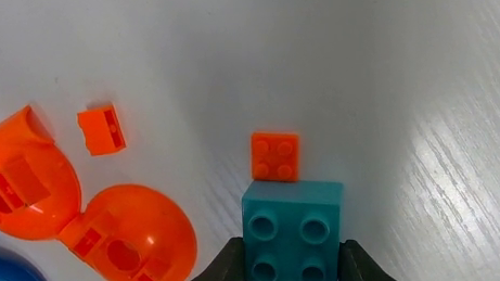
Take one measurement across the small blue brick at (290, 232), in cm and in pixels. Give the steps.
Actual size ≈ 3.1 cm
Edge pixels: (243, 230), (338, 236)
Apparent size = √((338 - 243)² + (236 - 230)²) = 95 px
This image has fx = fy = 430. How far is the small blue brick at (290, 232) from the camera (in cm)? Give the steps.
Depth = focal length × actual size / apparent size = 430 × 3.1 / 95 = 14.0 cm
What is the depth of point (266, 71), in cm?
14.0
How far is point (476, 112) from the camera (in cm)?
13.6
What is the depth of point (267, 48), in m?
0.137
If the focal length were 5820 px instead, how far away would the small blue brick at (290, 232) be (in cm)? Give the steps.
Depth = focal length × actual size / apparent size = 5820 × 3.1 / 95 = 189.9 cm
